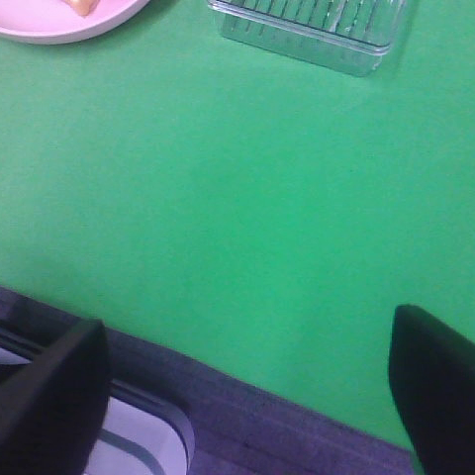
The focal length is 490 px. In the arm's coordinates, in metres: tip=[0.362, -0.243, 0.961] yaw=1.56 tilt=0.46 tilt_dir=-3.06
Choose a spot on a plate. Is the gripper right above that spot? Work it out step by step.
Plate: at (43, 22)
Going straight down, the gripper lands at: (244, 295)
Gap right in the image ~ -0.153 m
Gap up in the image ~ 0.202 m
Image right, in the arm's axes = (cos(yaw), sin(yaw)) = (cos(1.56), sin(1.56)) = (0.011, 1.000)
Image up, in the arm's axes = (-sin(yaw), cos(yaw)) = (-1.000, 0.011)
Move = gap right * image right + gap up * image up = -0.153 * (0.011, 1.000) + 0.202 * (-1.000, 0.011) = (-0.204, -0.151) m
Target = tip + move = (0.362, -0.243) + (-0.204, -0.151) = (0.158, -0.394) m
Length of the move = sqrt((-0.204)**2 + (-0.151)**2) = 0.254 m
Lined up (within 0.02 m)? 0.254 >= 0.02, so no
